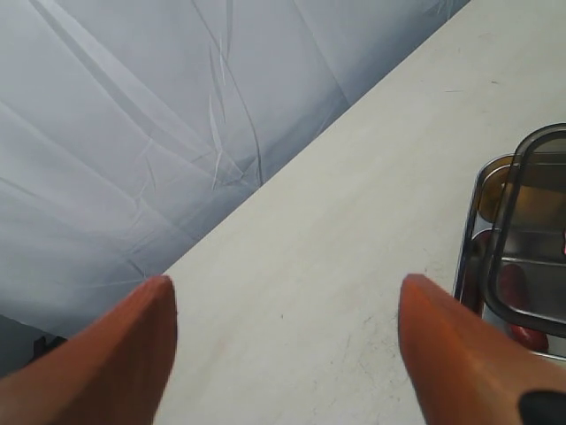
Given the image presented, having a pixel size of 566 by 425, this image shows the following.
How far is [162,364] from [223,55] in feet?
2.055

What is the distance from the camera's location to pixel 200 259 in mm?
730

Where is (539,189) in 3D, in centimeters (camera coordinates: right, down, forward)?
(28.3, -0.4, 48.5)

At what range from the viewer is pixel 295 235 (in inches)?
25.94

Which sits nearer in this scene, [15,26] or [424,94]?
[15,26]

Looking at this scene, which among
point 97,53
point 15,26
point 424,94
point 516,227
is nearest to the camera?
point 516,227

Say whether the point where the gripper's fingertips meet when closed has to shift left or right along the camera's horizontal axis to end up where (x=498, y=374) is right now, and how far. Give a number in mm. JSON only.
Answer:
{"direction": "right", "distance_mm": 34}

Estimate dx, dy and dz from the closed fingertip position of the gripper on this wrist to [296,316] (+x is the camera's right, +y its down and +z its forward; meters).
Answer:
(0.018, 0.131, 0.456)

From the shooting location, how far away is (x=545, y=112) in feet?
1.888

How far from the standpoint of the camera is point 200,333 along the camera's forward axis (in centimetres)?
63.8

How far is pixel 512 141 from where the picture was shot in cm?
57.3

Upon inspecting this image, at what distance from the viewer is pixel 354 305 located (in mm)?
545

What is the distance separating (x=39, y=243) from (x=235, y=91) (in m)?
0.397

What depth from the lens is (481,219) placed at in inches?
18.56

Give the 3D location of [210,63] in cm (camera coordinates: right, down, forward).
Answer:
(-11.0, -19.9, 67.3)

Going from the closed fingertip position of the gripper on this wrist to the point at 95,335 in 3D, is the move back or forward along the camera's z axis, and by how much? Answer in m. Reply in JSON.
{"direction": "back", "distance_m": 0.034}

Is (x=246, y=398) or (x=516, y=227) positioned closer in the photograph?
(x=516, y=227)

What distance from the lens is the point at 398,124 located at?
692 millimetres

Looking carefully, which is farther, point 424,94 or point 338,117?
point 338,117

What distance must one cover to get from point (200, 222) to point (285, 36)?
1.201 feet

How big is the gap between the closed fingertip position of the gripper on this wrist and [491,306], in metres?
0.331

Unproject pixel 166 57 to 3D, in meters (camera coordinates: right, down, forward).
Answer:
(-0.167, -0.197, 0.637)

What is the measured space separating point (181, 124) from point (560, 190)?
1.729 feet

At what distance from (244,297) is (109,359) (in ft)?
1.873

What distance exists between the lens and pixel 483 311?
459mm

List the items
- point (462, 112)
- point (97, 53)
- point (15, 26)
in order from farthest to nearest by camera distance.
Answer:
point (462, 112) > point (97, 53) > point (15, 26)

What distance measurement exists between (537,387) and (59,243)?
76.4cm
